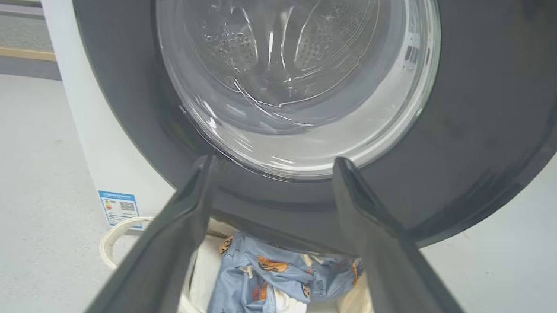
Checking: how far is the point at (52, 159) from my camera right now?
33.4 in
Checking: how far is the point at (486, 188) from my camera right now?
10.1 in
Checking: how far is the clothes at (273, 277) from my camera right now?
17.5 in
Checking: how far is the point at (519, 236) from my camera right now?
33.0 in
